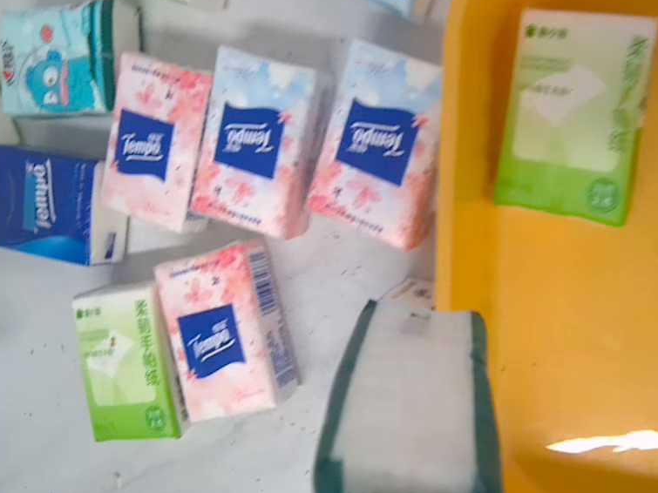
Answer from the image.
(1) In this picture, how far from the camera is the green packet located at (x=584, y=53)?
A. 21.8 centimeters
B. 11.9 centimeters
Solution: A
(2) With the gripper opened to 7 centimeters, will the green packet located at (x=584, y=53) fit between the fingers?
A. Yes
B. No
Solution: A
